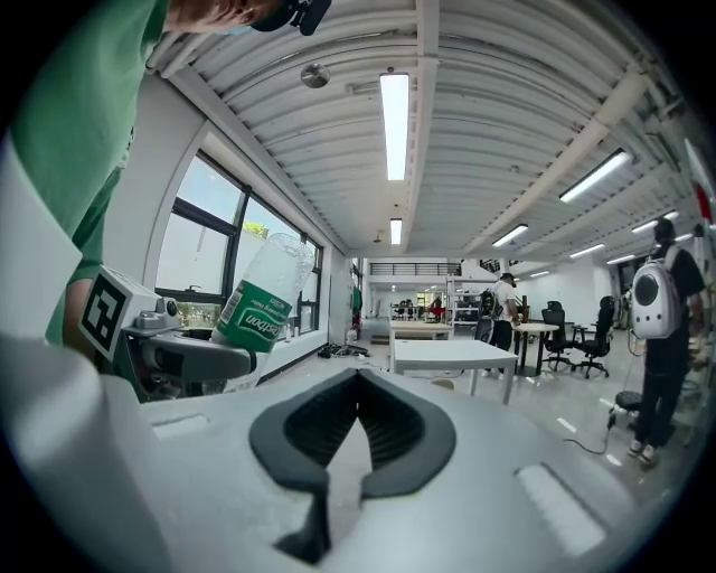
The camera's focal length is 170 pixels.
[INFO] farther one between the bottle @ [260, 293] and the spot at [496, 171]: The spot at [496, 171].
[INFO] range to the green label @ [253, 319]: 0.13 meters.
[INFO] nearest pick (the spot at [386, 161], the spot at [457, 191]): The spot at [386, 161].
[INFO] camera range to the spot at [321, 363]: 2.75 meters.
